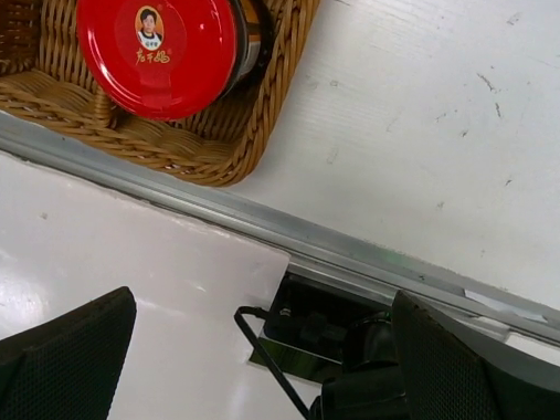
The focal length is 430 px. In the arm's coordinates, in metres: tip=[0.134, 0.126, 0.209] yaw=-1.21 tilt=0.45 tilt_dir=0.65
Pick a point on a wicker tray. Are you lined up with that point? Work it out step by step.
Wicker tray: at (0, 34)
Where the gripper would land: (308, 156)
Error right in the image ≈ -0.201 m
Error up in the image ≈ 0.084 m
Image right, in the arm's axes = (cos(yaw), sin(yaw)) = (cos(-1.21), sin(-1.21)) = (0.353, -0.936)
Image up, in the arm's axes = (-sin(yaw), cos(yaw)) = (0.936, 0.353)
Move = error right × image right + error up × image up = -0.201 × (0.353, -0.936) + 0.084 × (0.936, 0.353) = (0.008, 0.218) m
Target = tip + move = (0.134, 0.126) + (0.008, 0.218) = (0.142, 0.344) m
Distance to move = √(0.008² + 0.218²) = 0.218 m
Lined up (within 0.02 m)? 0.218 ≥ 0.02, so no
